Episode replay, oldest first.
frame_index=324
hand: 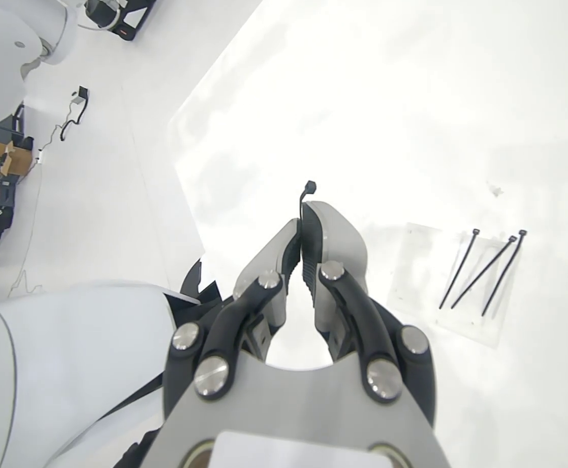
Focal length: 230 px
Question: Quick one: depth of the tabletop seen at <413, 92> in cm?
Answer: approx. 26.2 cm

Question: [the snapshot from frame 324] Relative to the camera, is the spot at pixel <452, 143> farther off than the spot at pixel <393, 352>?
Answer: yes

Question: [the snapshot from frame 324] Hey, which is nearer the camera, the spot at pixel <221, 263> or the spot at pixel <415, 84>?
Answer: the spot at pixel <415, 84>

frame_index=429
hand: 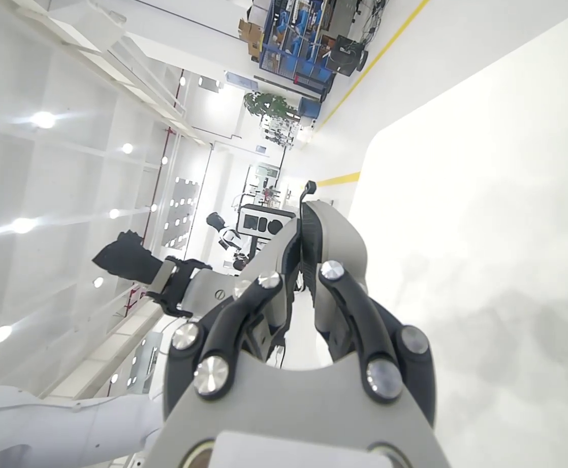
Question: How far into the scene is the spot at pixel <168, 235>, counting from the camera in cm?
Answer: approx. 689.1 cm

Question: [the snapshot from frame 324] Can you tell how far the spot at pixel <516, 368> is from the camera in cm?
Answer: approx. 20.8 cm

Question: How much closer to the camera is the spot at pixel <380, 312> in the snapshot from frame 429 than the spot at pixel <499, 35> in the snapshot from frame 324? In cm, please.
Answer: 13.9 cm

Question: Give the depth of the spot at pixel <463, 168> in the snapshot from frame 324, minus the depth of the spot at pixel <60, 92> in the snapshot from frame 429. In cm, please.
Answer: -360.3 cm

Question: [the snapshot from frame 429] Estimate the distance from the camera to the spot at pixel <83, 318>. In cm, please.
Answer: approx. 529.1 cm

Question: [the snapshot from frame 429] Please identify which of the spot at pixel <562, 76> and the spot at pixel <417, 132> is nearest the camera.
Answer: the spot at pixel <562, 76>

